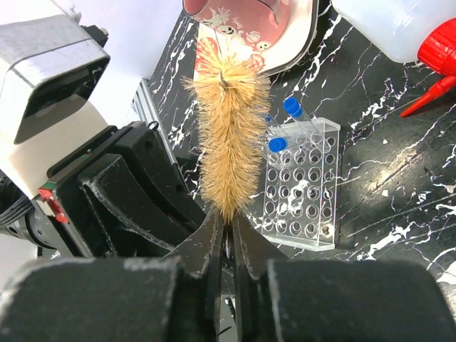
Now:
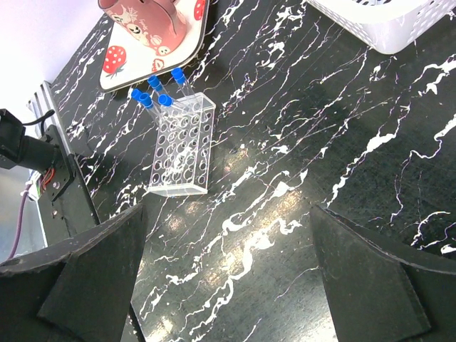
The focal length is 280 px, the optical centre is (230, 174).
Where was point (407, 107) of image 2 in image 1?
out of view
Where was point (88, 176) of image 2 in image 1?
[194, 192]
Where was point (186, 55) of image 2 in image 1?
[293, 55]
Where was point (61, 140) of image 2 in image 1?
[164, 147]
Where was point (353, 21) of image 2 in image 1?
out of view
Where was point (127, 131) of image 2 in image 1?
hidden
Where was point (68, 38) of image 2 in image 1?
[157, 31]
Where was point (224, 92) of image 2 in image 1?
[352, 105]
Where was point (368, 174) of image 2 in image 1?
out of view
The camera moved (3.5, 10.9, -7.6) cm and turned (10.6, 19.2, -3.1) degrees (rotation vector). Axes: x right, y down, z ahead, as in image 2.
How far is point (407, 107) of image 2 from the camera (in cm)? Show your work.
In image 1: out of view, so can't triangulate
Estimated depth ≈ 27.0 cm
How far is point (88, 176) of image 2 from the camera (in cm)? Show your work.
In image 1: (194, 192)
Lens distortion: small
With the camera's turn undone = (194, 192) rotated by (-10.6, -19.2, 3.1) degrees = (84, 246)
Shift in y = 246 − 176 = 70 px
Pixels from centre = 246 − 174 = 72 px
Depth = (focal length × move down − pixels from centre × move ahead) / shift = (280 × 10.9 − 72 × (-7.6)) / 70 = (3052 − (-547.2)) / 70 = 3599.2 / 70 = 51.4 cm
